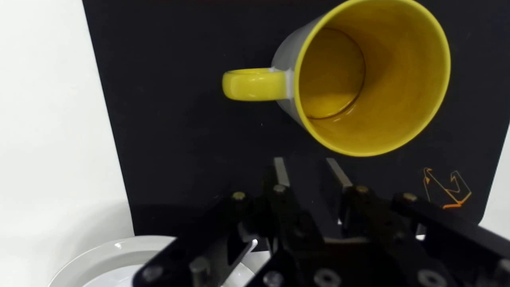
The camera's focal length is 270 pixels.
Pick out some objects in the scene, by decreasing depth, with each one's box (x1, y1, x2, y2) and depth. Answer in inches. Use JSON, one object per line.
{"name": "white plate", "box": [48, 236, 253, 287], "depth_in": 10.0}
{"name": "black mat", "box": [84, 0, 510, 236], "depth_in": 9.7}
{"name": "yellow and white mug", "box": [222, 0, 450, 156], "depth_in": 9.0}

